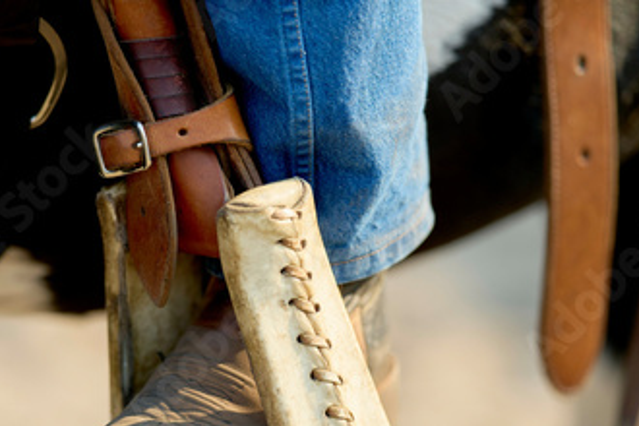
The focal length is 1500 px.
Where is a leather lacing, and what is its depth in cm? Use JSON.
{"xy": [322, 351], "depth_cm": 66.4}
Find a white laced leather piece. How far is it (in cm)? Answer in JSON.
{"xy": [310, 372], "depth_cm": 66.4}
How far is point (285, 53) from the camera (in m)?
0.651
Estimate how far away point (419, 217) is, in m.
0.734
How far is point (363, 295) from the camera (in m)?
0.735
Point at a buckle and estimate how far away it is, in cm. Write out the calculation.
Pixel: (136, 146)
Edges: (117, 177), (130, 121)
Apparent size = √((130 − 117)² + (177 − 121)²) = 57 px
True size ≈ 2.5 cm
Depth = focal length × true size / apparent size = 1500 × 2.5 / 57 = 65.8 cm
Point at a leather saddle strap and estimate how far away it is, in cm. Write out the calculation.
Pixel: (177, 134)
Edges: (99, 152), (241, 119)
Apparent size = √((241 − 99)² + (152 − 119)²) = 146 px
True size ≈ 6.4 cm
Depth = focal length × true size / apparent size = 1500 × 6.4 / 146 = 65.8 cm
